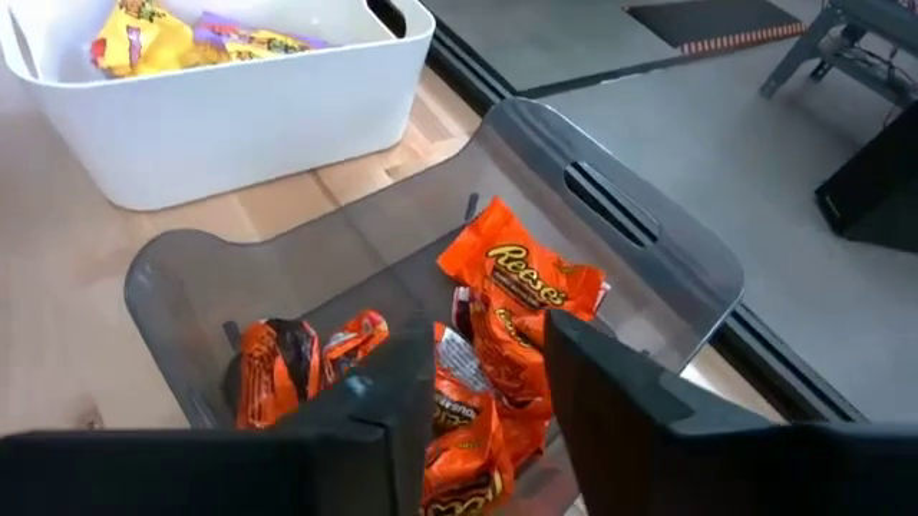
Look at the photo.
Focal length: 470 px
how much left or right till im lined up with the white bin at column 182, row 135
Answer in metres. 0.138 m to the left
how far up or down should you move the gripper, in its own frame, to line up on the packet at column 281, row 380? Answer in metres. 0.054 m down
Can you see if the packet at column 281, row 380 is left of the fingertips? yes
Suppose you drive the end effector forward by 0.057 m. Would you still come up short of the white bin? yes
